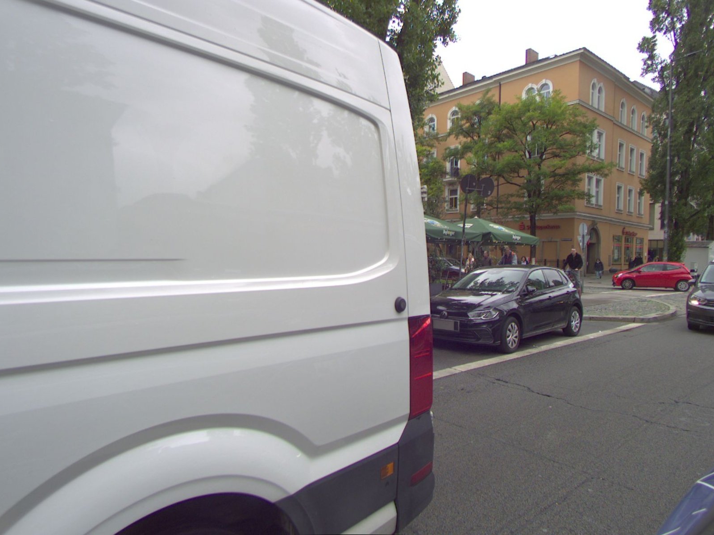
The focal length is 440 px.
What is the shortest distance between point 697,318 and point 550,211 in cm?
2747

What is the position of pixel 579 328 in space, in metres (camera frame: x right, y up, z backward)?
(4.57, -1.21, -9.15)

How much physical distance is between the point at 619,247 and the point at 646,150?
10.4 metres

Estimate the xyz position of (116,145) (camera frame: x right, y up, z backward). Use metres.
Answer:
(-0.56, 0.27, -1.02)

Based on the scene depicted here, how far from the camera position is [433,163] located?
6.37 feet

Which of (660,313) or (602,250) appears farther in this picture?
(602,250)

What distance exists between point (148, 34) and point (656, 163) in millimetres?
37538

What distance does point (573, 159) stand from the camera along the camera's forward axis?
3436 cm

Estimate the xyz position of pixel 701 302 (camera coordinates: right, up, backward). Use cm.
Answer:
(753, -75, -971)

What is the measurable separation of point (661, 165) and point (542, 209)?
7.90 metres

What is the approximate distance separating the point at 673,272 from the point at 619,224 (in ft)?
64.5

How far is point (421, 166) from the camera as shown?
2.08 metres

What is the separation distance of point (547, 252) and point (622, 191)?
11.3 metres

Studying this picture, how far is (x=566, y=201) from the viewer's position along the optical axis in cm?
3480

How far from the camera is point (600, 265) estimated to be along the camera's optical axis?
107 ft

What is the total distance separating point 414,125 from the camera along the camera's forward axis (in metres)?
1.78

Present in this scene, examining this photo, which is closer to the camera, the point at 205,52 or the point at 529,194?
the point at 205,52

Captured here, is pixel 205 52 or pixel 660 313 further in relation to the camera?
pixel 660 313

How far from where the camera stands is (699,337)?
8848 millimetres

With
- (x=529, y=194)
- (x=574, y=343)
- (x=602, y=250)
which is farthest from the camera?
(x=602, y=250)

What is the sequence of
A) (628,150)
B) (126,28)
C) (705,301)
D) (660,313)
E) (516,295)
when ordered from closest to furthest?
(126,28) < (516,295) < (705,301) < (660,313) < (628,150)

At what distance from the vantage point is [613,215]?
124ft

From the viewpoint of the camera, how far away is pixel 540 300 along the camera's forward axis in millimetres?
7928
